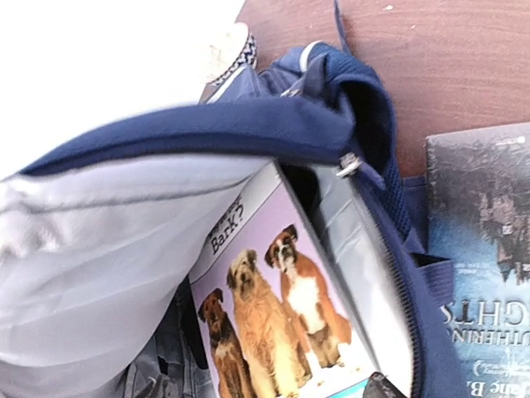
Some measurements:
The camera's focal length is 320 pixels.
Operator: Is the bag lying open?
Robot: Yes, it's open
Operator: For the dark paperback at (501, 280), what's the left/right correction for the gripper?
Robot: 0.165m to the right
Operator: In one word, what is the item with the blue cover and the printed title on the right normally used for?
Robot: Reading
Operator: How far ahead of the fingertips is the dark paperback at (501, 280), measured along the gripper's pointing direction?
Robot: 0.083m
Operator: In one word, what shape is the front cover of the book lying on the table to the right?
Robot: Rectangular
